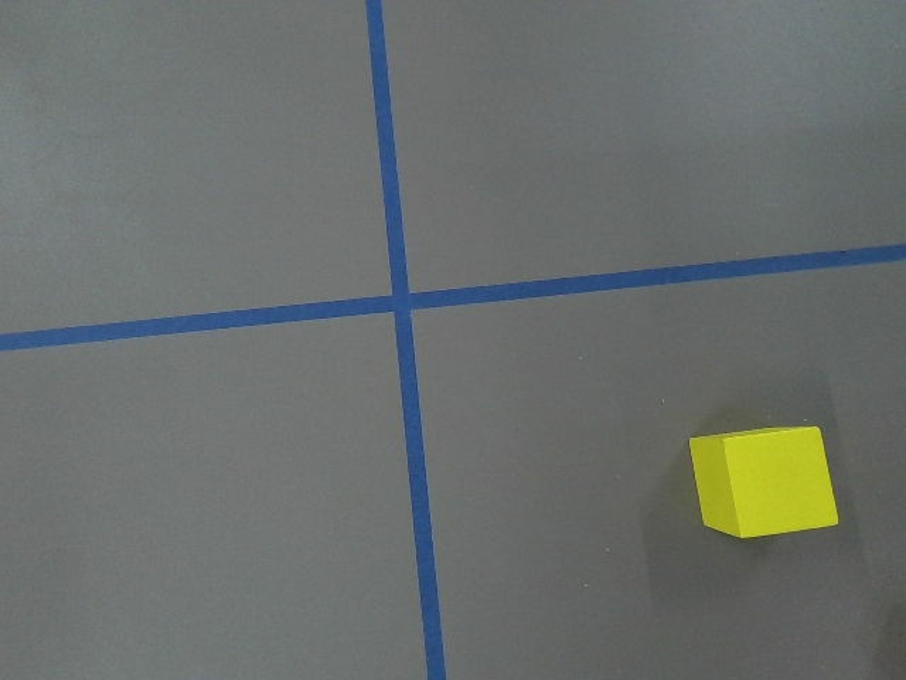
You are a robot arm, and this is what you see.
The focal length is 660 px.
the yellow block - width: 6.6 cm
